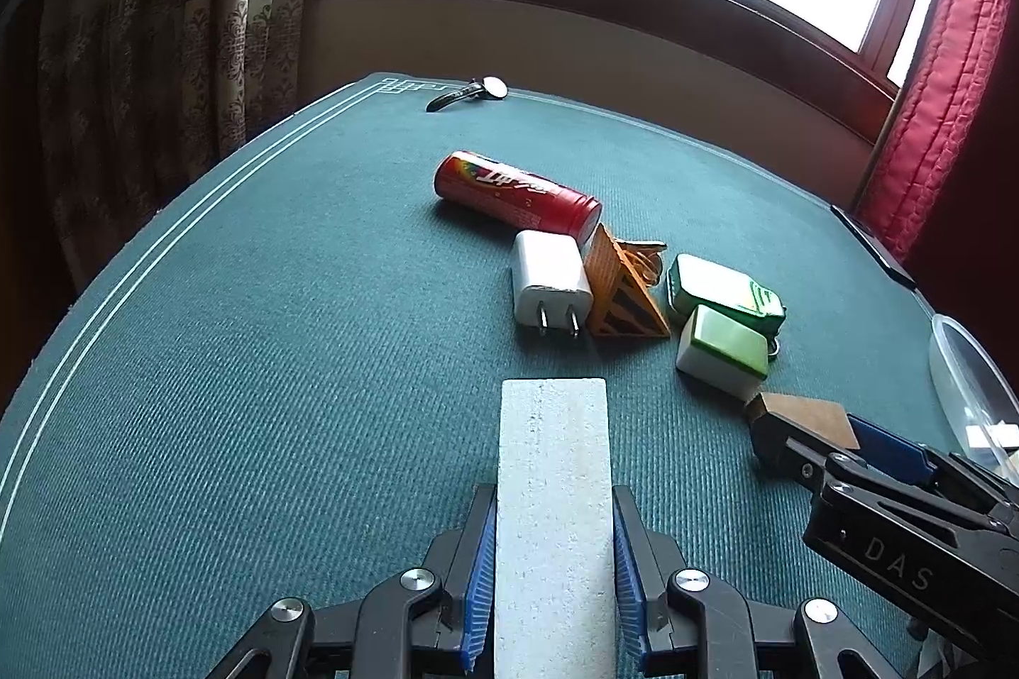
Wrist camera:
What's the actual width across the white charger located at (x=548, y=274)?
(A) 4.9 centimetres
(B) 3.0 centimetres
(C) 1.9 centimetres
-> B
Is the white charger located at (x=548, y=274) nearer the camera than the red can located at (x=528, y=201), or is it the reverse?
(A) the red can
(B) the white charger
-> B
